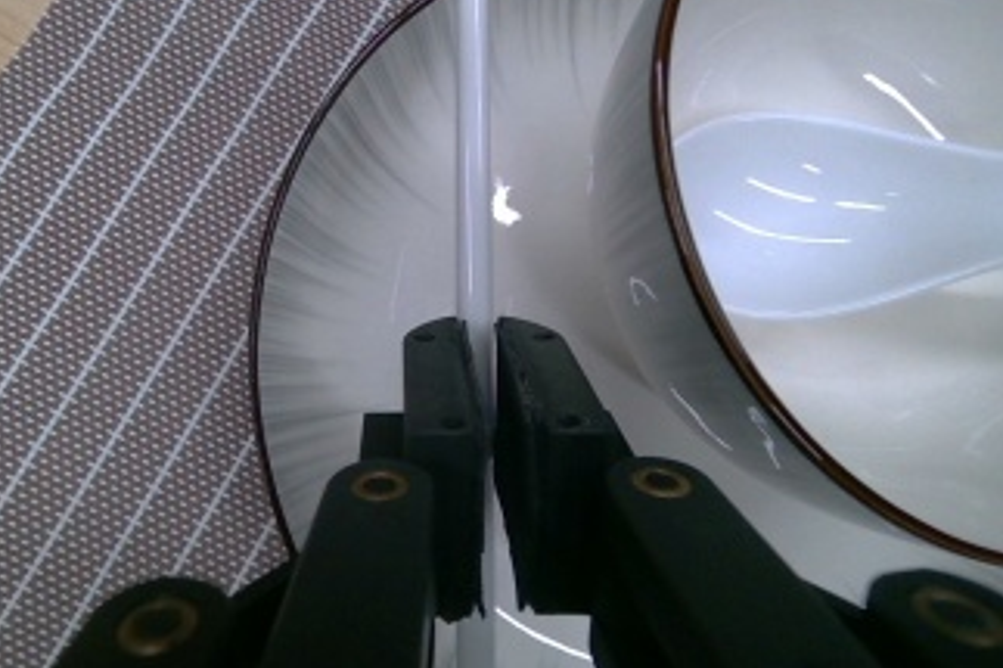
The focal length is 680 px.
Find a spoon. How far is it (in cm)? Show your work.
Location: (849, 215)
Opposite edges: (878, 132), (878, 302)
Apparent size = 302 - 132 = 170 px
True size ≈ 3.3 cm
Depth = focal length × true size / apparent size = 680 × 3.3 / 170 = 13.2 cm
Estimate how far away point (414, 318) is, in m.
0.147
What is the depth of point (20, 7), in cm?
15.2
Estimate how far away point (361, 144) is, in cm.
13.5
